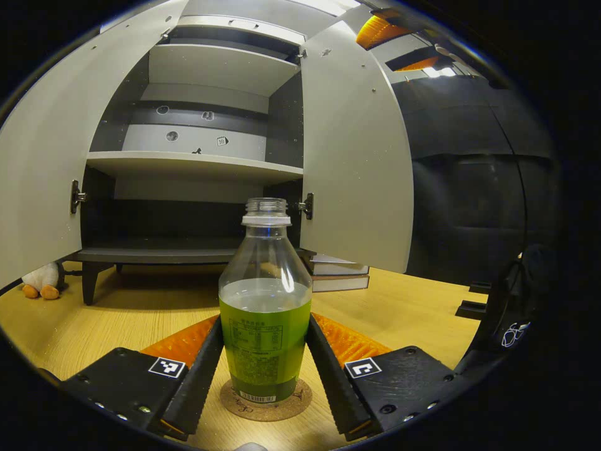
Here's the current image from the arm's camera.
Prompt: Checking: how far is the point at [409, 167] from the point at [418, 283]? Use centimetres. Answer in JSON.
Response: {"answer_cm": 50.5}

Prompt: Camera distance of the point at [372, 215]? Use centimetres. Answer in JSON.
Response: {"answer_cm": 29.9}

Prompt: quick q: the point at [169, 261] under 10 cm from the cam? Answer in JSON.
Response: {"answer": false}

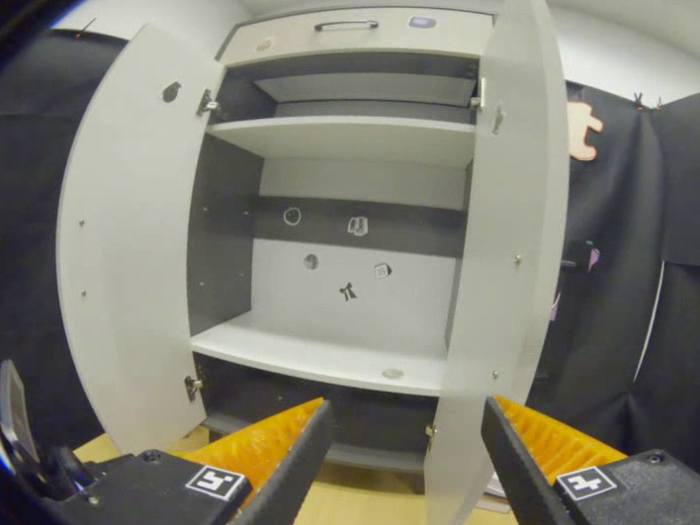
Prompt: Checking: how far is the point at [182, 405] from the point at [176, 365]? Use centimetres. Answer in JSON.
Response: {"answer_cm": 9.9}

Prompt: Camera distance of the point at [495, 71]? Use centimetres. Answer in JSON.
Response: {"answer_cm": 29.1}

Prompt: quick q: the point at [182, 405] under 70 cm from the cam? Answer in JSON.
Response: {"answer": true}

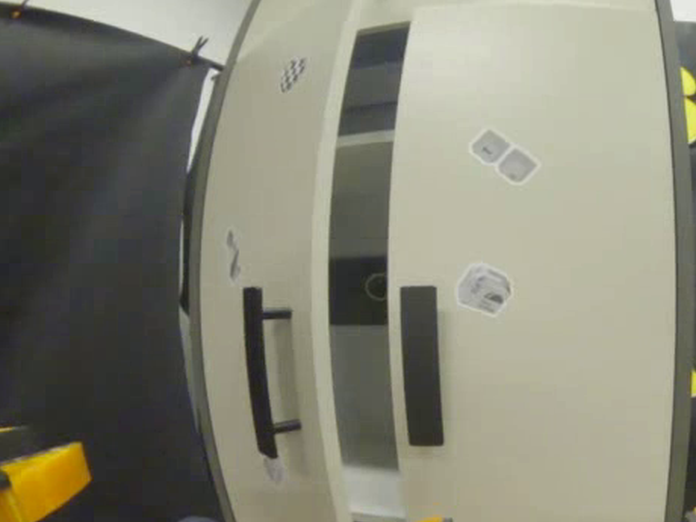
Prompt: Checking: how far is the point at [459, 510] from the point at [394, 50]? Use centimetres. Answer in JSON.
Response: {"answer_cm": 59.7}

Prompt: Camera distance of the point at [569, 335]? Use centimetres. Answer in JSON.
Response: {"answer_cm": 36.4}

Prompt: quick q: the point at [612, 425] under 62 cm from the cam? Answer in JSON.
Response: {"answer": true}

